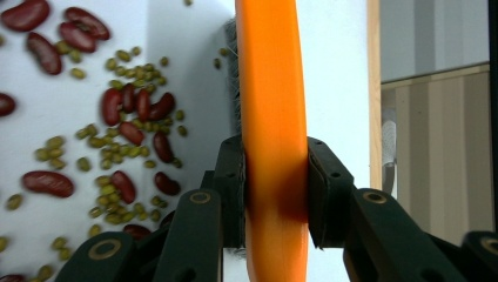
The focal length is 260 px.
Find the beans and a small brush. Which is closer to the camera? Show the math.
Beans: at (132, 133), depth: about 11.3 cm
Small brush: at (270, 118), depth: about 8.3 cm
Comparison: 8.3 < 11.3
Closer: small brush
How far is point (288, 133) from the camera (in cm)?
8.3
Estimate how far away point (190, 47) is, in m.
0.14
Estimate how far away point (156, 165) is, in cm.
12.3
